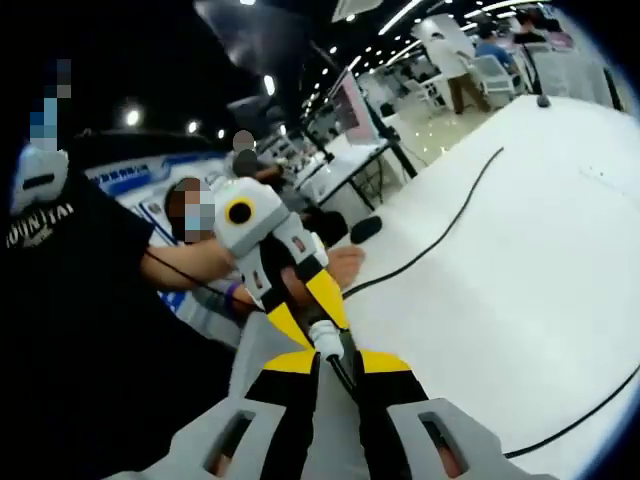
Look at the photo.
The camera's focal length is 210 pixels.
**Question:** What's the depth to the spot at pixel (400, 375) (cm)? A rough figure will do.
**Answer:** Around 7 centimeters

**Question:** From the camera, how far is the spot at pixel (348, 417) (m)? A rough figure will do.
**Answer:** Around 0.24 meters

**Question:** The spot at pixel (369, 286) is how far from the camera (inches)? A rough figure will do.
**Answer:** Around 16 inches

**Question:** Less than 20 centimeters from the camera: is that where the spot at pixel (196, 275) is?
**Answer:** No

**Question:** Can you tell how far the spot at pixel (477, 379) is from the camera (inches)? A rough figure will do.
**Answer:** Around 6 inches

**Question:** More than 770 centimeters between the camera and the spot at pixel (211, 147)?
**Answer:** No

